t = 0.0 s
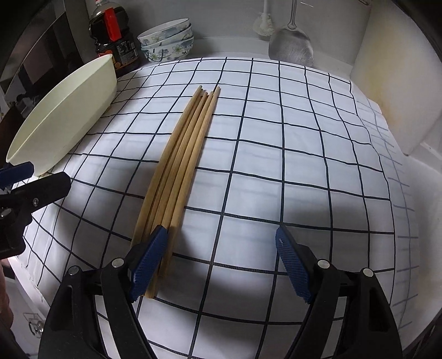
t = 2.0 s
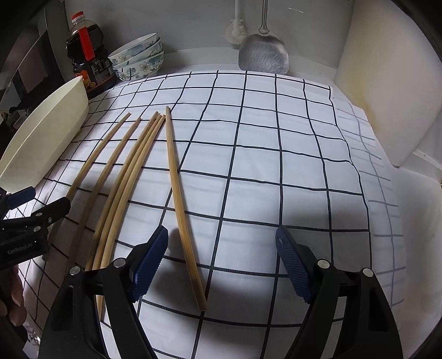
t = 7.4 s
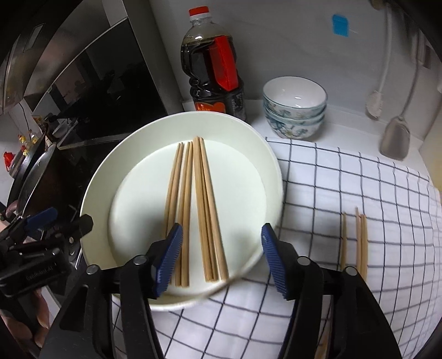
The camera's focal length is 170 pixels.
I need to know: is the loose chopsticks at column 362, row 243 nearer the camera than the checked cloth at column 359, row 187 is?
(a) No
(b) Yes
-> b
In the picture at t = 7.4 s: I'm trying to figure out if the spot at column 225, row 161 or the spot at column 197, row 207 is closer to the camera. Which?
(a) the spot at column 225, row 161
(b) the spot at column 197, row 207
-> b
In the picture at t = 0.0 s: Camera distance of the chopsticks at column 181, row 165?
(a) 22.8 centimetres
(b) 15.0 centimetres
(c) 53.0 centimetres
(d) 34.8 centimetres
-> b
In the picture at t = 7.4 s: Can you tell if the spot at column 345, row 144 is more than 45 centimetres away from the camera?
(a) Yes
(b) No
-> b
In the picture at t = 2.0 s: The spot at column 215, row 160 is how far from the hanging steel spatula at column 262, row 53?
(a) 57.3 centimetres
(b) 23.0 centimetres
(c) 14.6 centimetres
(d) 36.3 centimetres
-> b
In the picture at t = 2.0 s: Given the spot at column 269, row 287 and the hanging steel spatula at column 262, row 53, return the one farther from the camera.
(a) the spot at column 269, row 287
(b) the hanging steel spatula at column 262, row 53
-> b
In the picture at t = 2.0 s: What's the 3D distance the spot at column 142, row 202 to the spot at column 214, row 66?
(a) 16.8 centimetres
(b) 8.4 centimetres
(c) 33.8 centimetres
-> c
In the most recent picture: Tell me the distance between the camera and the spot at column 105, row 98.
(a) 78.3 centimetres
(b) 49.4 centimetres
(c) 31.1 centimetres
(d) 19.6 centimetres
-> c
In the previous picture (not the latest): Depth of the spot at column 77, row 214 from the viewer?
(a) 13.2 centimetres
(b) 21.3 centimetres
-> a
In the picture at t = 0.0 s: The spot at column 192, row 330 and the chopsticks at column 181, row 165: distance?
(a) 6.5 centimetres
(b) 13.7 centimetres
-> b
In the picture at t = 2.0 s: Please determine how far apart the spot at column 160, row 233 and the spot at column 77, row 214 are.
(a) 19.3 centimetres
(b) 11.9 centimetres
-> b
